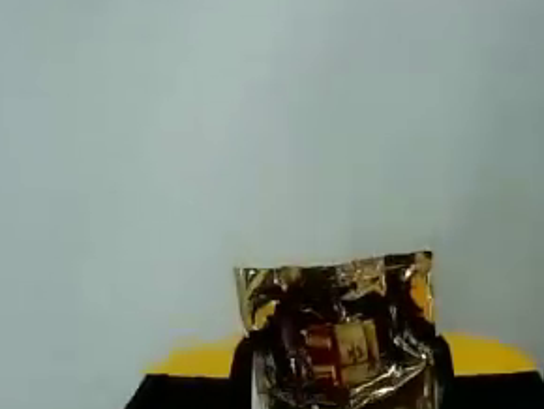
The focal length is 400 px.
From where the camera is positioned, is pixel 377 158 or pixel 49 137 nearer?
pixel 377 158

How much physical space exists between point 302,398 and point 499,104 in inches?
6.99

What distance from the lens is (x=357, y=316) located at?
0.375 ft

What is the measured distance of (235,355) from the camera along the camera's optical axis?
0.106 m

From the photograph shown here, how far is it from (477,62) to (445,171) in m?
0.068

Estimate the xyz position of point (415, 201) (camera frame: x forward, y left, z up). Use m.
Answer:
(0.188, -0.071, 0.001)

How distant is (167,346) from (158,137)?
0.110 metres

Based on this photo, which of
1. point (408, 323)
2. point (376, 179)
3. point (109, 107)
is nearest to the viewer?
point (408, 323)

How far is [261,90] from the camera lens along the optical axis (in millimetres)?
204

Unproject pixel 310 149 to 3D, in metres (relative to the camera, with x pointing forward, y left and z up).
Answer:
(0.197, -0.019, 0.028)

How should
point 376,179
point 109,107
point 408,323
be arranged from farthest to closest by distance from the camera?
point 109,107 → point 376,179 → point 408,323

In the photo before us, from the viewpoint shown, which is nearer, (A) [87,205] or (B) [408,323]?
(B) [408,323]

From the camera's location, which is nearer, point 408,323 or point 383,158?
point 408,323

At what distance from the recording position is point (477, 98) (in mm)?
188

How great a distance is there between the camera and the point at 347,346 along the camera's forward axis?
115mm

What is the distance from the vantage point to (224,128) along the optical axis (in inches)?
8.03

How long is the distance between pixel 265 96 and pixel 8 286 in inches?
7.98

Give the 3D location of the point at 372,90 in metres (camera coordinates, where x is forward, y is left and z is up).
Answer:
(0.196, -0.052, 0.059)

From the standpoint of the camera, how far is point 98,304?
203 millimetres

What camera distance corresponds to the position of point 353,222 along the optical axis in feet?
0.625

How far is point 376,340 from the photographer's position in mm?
113

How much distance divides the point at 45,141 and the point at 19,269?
8.1 centimetres

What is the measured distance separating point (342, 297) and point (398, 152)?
0.336ft
